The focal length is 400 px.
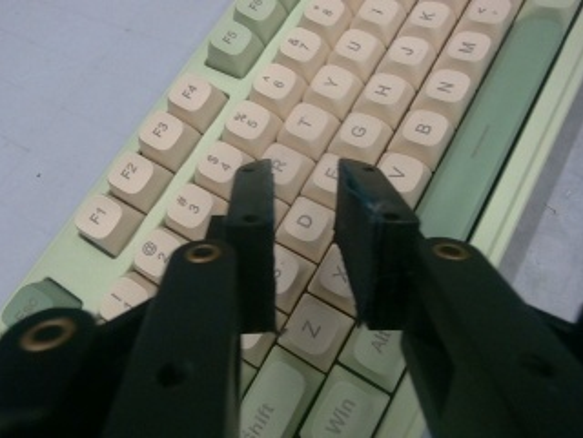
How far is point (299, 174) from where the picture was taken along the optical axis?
0.450ft

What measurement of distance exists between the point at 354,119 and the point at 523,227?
0.239 ft

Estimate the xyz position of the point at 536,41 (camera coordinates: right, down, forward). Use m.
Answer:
(0.086, -0.063, 0.140)

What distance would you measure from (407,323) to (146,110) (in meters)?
0.174

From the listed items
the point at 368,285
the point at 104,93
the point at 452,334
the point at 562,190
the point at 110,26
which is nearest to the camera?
the point at 452,334

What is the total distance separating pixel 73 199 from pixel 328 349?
0.486 ft

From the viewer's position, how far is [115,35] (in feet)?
0.760

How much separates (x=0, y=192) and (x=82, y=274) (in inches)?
4.13

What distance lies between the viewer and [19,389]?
0.160 ft

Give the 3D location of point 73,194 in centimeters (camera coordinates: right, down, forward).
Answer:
(-10.8, -1.2, 19.2)

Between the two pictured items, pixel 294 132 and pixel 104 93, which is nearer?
pixel 294 132

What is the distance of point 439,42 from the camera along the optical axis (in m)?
0.149

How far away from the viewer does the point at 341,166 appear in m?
0.105

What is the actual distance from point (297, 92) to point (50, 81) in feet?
0.550

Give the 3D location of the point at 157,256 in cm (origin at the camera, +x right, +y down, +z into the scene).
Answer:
(-4.4, 1.2, 13.0)

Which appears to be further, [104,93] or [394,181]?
[104,93]

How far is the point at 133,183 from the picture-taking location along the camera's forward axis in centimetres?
14.0

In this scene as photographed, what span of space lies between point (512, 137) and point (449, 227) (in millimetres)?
41

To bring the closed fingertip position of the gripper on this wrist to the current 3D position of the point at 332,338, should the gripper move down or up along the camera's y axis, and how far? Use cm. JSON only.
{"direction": "down", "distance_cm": 3.9}

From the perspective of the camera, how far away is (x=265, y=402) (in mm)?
111

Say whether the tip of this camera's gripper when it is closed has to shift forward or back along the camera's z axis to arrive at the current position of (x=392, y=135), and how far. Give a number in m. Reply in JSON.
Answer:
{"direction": "forward", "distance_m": 0.034}

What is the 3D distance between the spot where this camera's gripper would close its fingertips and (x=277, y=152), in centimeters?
3.8

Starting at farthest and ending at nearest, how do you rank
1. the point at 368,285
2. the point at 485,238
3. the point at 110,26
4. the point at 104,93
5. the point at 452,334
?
the point at 110,26 > the point at 104,93 > the point at 485,238 > the point at 368,285 > the point at 452,334

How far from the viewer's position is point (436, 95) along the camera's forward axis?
0.451 feet

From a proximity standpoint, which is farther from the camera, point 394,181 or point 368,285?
point 394,181

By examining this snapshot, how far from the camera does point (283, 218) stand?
0.134 metres

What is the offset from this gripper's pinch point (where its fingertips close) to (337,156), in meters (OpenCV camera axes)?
(0.013, -0.017, 0.028)
